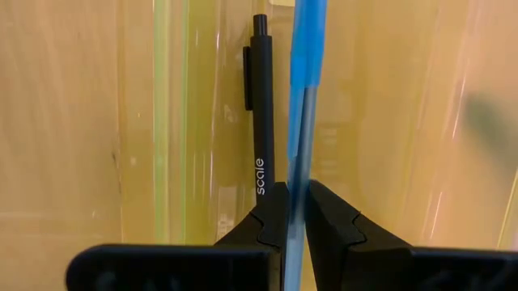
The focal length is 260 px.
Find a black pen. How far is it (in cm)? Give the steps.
Pixel: (260, 113)
Edge pixels: (246, 107), (273, 106)
Apparent size = sqrt((273 - 246)**2 + (107 - 106)**2) = 27 px
Physical size ~ 1.2 cm
Distance from the camera = focal length * physical size / apparent size = 260 * 1.2 / 27 = 11.6 cm
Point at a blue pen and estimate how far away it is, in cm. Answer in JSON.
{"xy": [306, 97], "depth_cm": 9.4}
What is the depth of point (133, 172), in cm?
12.3
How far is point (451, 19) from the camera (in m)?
0.140
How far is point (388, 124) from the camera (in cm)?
14.4
